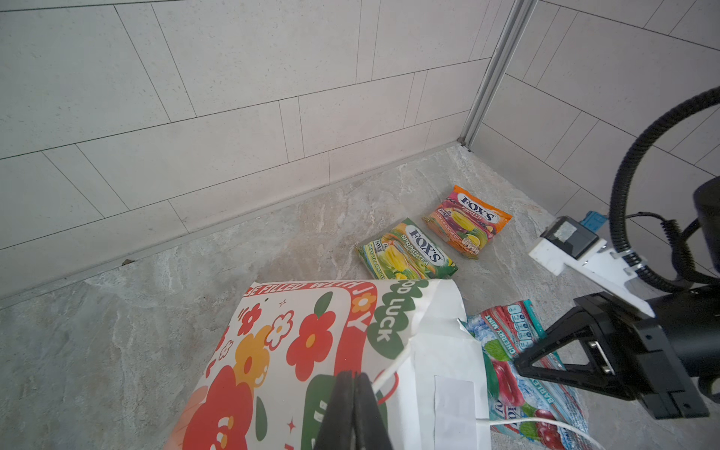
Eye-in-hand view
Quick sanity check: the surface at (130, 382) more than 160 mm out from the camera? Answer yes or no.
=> Yes.
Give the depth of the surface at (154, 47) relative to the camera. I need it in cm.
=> 32.6 cm from the camera.
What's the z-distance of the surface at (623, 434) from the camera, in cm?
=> 34.2 cm.
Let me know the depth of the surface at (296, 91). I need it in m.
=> The depth is 0.452 m.
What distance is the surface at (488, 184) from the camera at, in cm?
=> I'd say 63.7 cm.
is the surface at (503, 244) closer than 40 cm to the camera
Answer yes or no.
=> No.
